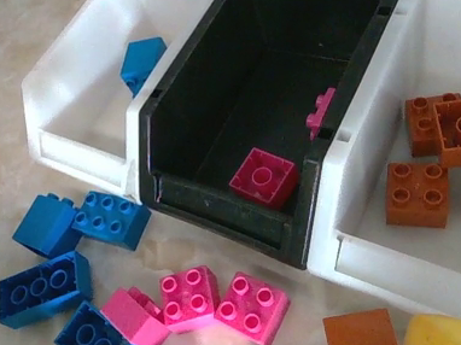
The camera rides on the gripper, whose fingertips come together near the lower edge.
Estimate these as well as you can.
left or right from the gripper to the blue brick at (54, 287) - left
delta to the black container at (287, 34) (gripper frame) - 8 centimeters right, then 0 centimeters up, then 30 centimeters forward
the pink lego at (252, 309) along-axis offset from the fingertips - 13 centimeters
L/R of the pink brick at (129, 317) w.r.t. gripper - left
